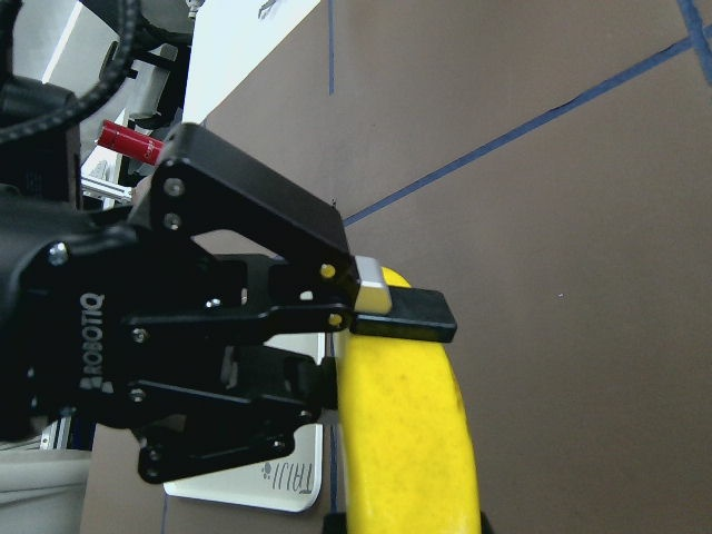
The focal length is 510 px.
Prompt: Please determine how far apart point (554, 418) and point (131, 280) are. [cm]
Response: 32.0cm

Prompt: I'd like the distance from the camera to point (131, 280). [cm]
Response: 14.8cm

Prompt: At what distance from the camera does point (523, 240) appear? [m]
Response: 0.424m

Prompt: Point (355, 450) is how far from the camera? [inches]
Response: 5.4in

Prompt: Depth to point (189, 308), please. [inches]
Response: 6.2in

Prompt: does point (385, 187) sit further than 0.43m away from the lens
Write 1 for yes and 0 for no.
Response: 1

